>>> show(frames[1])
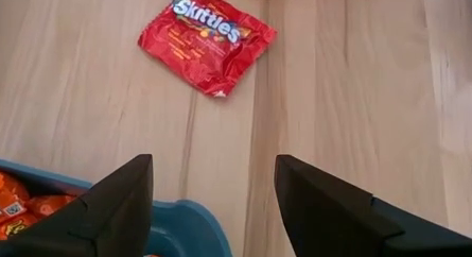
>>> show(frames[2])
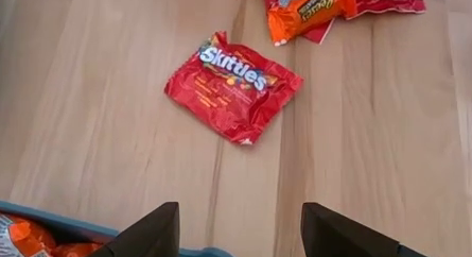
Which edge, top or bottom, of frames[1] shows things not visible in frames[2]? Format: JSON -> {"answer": "bottom"}
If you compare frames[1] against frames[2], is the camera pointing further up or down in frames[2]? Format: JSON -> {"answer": "up"}
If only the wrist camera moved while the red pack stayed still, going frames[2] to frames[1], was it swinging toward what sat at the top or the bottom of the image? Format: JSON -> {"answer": "the bottom"}
